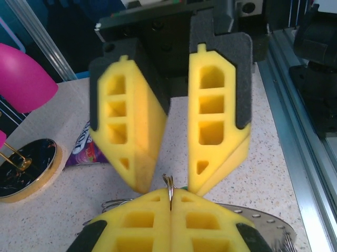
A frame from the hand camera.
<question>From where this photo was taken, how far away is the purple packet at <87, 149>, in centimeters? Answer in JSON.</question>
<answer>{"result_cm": 40.9}</answer>
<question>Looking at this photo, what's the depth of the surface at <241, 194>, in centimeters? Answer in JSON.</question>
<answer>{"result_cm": 28.9}</answer>
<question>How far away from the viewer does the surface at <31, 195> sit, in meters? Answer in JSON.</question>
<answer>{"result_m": 0.404}</answer>
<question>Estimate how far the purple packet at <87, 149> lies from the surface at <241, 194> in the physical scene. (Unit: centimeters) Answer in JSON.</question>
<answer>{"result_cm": 29.7}</answer>
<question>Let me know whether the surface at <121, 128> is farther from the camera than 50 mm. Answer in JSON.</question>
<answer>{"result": true}</answer>
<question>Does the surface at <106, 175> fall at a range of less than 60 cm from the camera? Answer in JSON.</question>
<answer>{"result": true}</answer>
